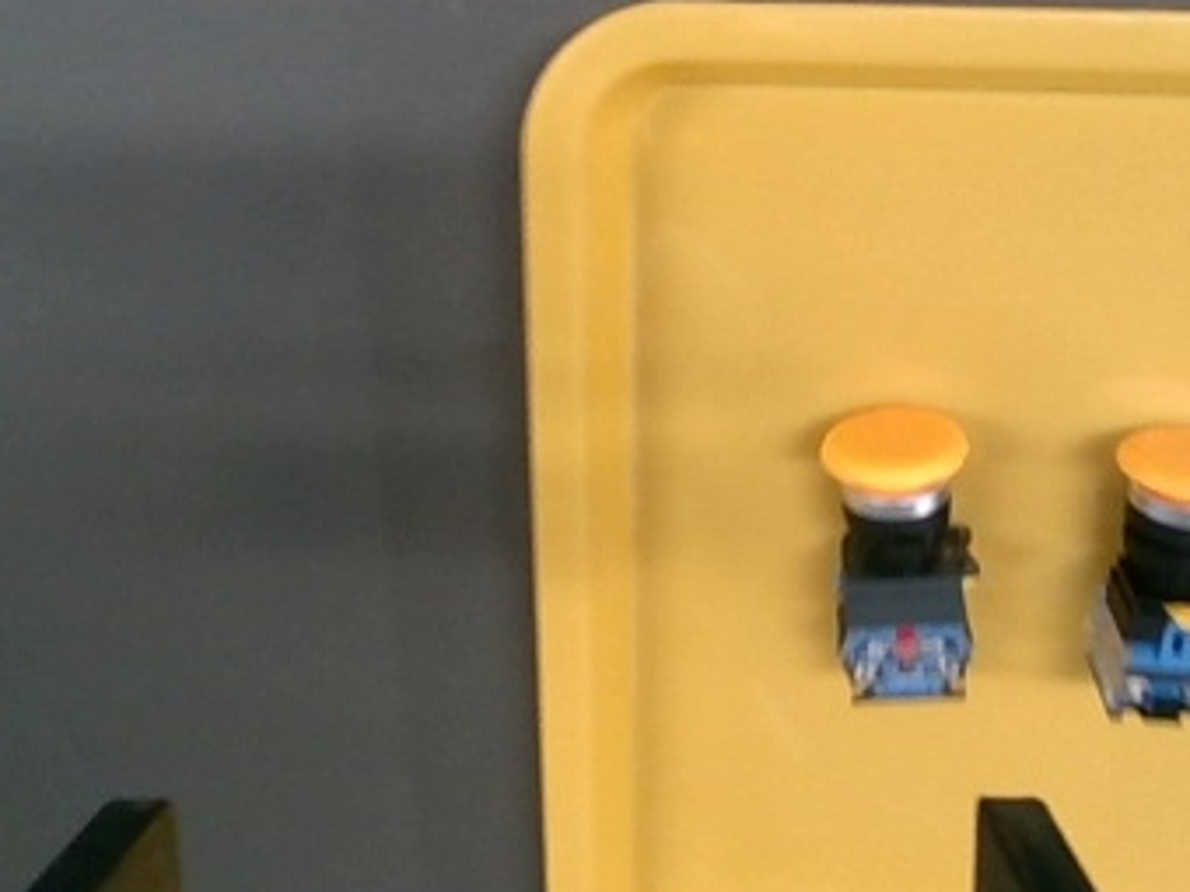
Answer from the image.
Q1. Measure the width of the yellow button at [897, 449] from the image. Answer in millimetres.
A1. about 39 mm

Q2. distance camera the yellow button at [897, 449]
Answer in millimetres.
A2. about 362 mm

